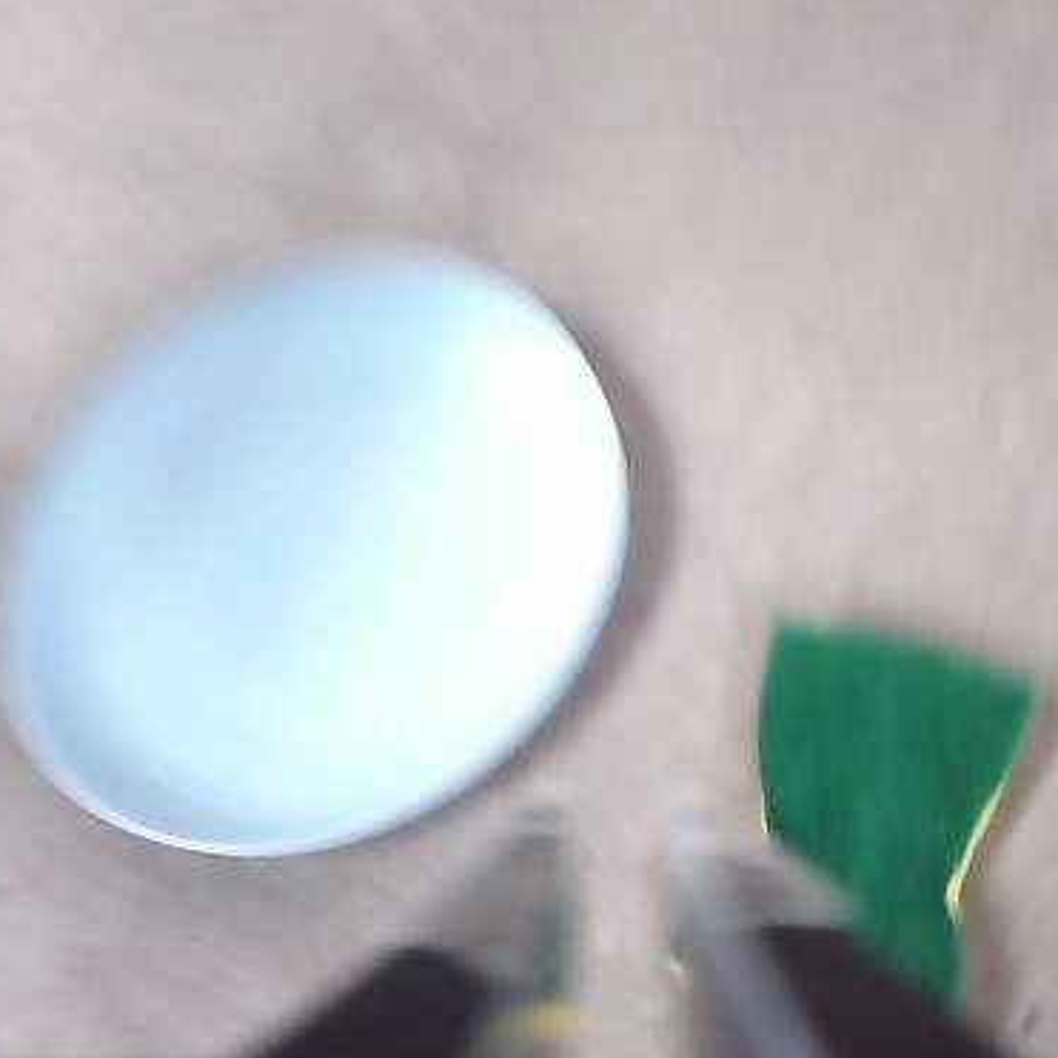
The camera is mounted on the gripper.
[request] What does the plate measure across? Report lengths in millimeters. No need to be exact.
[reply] 201 mm
